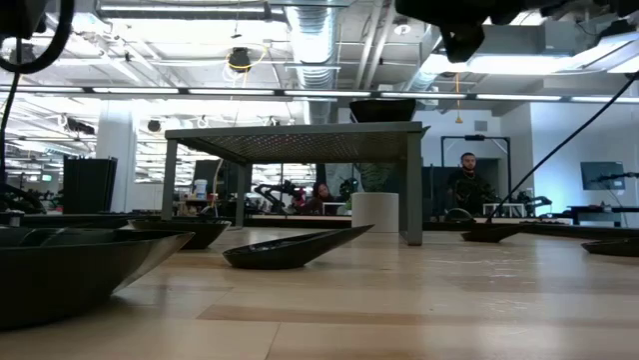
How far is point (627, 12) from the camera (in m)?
0.29
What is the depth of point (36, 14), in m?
0.19
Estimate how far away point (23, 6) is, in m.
0.18
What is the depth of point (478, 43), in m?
0.33
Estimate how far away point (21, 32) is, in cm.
20.2
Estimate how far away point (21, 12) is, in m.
0.18
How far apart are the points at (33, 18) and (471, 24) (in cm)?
32.0
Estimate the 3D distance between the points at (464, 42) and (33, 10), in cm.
36.7
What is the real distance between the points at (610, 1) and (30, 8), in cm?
47.7
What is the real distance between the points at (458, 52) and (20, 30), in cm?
35.4
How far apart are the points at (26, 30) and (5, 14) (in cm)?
2.2
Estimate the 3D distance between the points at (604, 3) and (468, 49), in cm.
15.0
